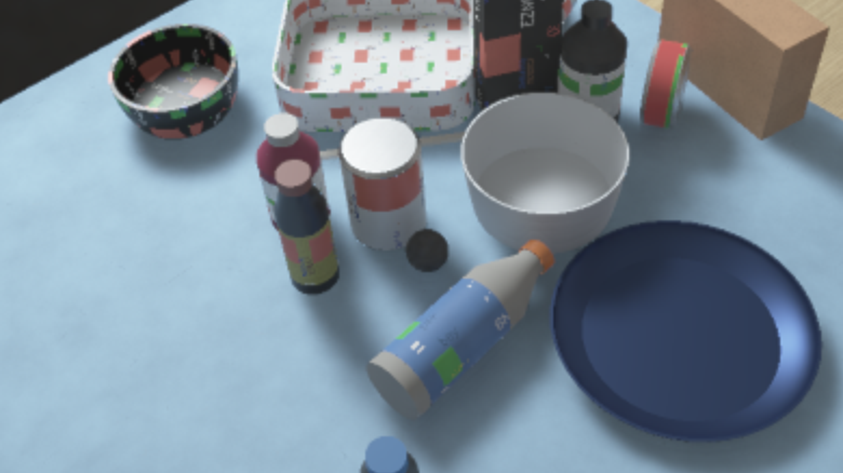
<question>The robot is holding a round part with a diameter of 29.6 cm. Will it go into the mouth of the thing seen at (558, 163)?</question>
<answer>no</answer>
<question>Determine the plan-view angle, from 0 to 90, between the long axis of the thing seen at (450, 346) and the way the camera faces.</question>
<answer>48°</answer>
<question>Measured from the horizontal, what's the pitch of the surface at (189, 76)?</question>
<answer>0°</answer>
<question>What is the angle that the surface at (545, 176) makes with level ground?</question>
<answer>0°</answer>
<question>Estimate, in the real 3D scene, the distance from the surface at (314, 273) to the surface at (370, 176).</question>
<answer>10.5 cm</answer>
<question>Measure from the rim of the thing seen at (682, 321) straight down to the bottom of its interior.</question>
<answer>1.9 cm</answer>
